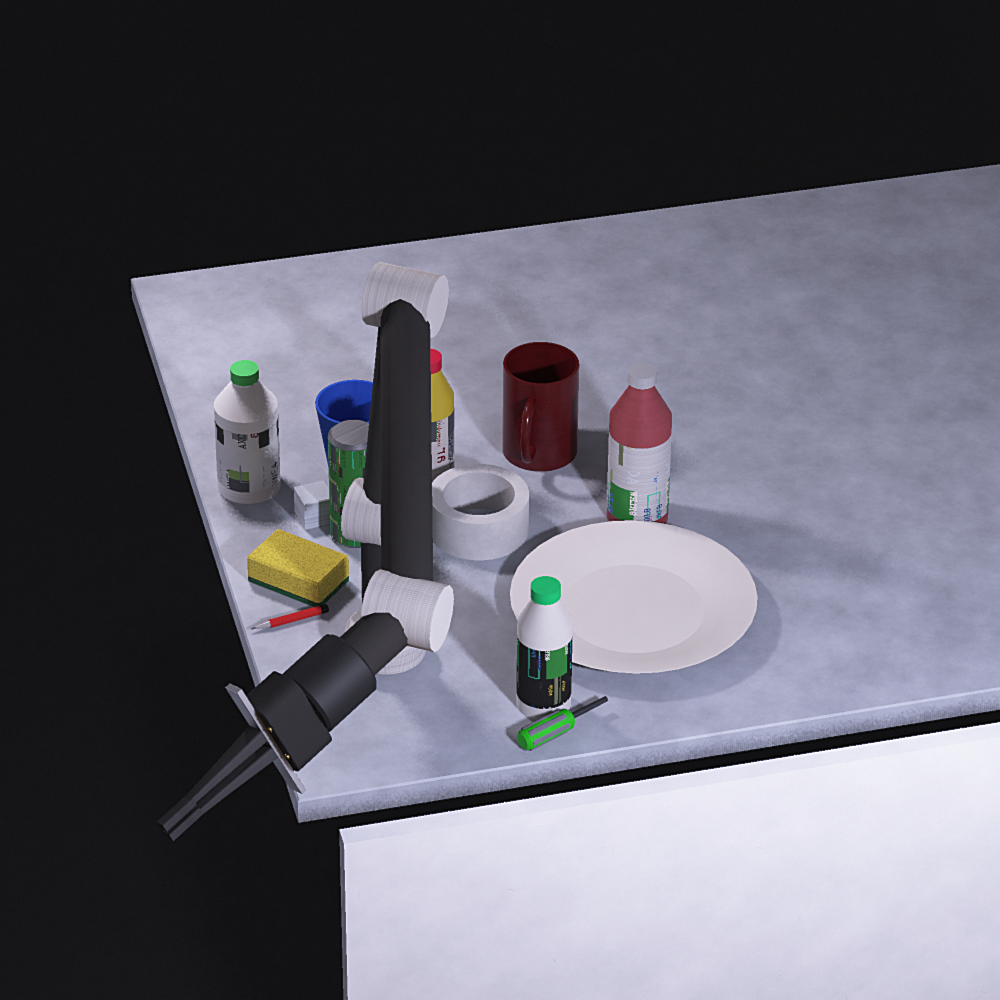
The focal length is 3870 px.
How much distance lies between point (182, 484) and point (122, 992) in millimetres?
1051

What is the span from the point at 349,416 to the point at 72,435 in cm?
158.1

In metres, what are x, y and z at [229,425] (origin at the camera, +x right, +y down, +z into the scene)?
(-0.285, -0.079, 4.084)

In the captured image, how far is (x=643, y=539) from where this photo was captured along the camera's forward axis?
407.1 cm

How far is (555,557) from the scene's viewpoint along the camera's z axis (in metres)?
4.044

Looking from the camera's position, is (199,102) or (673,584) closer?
(673,584)

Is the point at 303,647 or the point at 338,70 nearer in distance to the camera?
the point at 303,647

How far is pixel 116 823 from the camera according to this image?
5.017m

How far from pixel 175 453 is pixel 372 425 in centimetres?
191.5

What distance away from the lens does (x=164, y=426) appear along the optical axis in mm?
5725

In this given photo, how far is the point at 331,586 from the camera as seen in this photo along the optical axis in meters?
4.002

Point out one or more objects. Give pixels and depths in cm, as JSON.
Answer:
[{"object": "bottle", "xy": [639, 451], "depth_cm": 403.6}, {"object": "plate", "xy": [643, 594], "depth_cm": 401.2}]

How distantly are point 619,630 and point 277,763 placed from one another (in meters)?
0.595

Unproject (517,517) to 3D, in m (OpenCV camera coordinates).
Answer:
(0.018, 0.018, 4.054)

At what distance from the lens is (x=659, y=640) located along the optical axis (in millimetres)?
3952

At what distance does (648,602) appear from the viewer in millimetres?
4002

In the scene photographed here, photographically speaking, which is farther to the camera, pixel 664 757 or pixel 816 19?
pixel 816 19

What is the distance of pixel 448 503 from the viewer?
13.483ft
